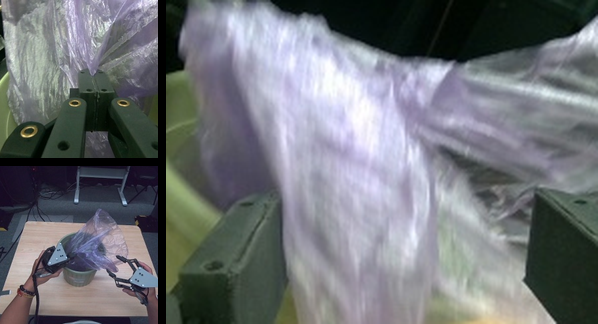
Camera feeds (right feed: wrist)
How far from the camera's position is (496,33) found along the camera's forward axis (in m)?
1.64

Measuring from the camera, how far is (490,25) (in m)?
1.65

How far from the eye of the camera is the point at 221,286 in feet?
0.21

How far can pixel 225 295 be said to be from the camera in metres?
0.06

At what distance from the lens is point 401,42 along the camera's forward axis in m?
1.61

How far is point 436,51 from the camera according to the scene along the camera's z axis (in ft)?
5.53

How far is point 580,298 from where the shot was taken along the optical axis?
0.08 metres

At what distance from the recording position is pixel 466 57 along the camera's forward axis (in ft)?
5.61
